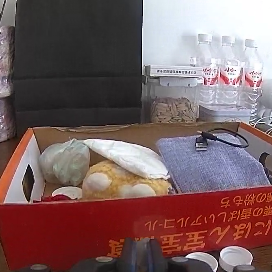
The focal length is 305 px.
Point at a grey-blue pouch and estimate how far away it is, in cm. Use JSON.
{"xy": [213, 164], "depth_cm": 30.9}
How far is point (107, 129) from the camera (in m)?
0.43
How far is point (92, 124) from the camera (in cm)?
59.5
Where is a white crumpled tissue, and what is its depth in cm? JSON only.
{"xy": [132, 155], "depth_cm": 32.9}
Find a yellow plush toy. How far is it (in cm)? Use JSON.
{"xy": [124, 182], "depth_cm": 29.8}
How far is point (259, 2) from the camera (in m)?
0.66
